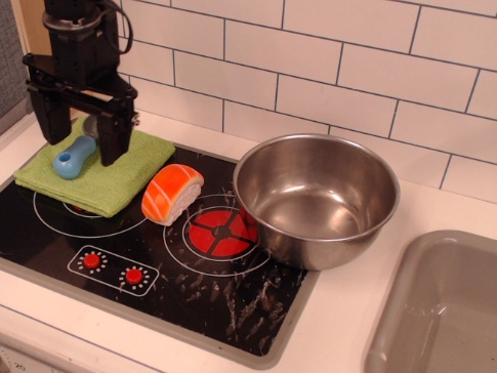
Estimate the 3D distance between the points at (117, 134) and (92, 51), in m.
0.06
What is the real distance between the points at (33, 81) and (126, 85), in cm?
8.1
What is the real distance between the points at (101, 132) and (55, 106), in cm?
5.7
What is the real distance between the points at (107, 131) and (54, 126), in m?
0.07
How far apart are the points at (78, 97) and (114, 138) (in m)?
0.04
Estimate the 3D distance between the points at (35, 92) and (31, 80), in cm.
1.9
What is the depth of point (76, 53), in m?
0.43
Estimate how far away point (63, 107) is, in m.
0.50
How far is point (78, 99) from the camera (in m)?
0.47
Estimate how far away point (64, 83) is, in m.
0.45
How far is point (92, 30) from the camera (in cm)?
42.5
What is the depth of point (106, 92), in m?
0.45
